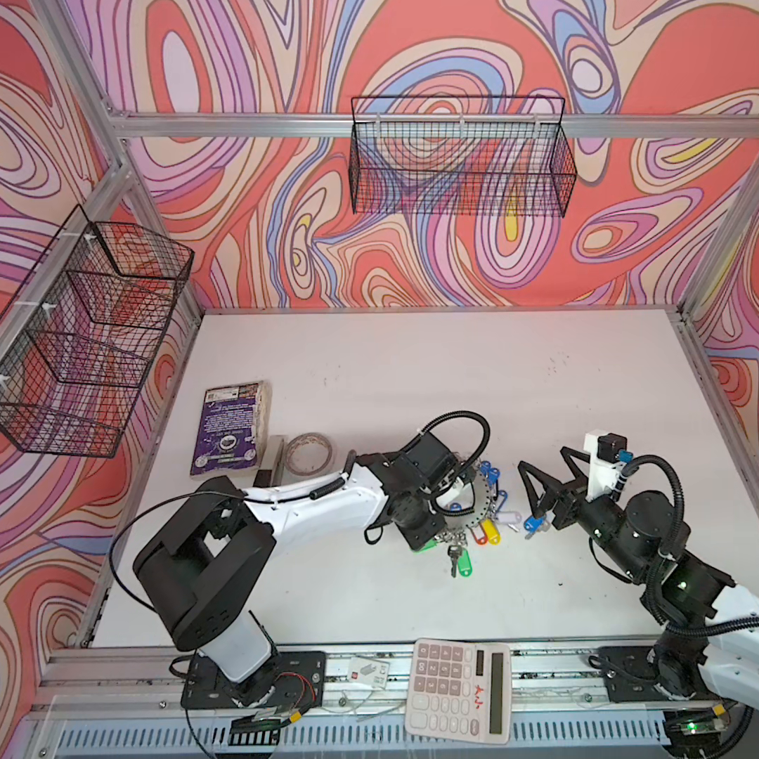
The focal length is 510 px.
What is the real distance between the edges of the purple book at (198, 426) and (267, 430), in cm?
14.0
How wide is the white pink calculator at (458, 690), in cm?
15.0
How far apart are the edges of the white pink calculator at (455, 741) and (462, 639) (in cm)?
12.0
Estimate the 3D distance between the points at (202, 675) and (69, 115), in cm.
89.5
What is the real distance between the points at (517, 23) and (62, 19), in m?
0.702
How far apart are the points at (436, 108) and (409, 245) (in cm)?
30.4
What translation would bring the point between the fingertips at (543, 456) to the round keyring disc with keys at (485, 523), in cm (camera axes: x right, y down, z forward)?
-7.3, 13.9, 11.6
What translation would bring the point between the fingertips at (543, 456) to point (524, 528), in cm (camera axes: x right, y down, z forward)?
-0.6, 14.8, 11.7
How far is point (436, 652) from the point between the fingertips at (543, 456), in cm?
32.8
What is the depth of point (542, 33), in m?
0.847
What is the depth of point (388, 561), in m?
0.858
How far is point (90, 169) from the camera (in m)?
0.888
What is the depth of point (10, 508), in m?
0.703
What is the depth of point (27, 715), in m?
0.714
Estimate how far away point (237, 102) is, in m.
0.909
